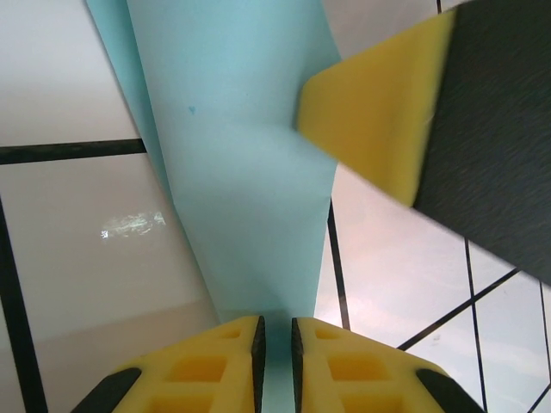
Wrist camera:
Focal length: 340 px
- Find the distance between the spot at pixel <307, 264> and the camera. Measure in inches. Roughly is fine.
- approx. 5 in
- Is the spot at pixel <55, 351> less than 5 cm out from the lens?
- no
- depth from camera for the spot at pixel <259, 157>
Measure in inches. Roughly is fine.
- approx. 4 in
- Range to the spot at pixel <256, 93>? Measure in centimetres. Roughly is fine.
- approx. 11 cm
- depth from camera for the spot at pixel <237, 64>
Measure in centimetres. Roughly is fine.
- approx. 10 cm
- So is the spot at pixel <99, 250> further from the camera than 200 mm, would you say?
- no
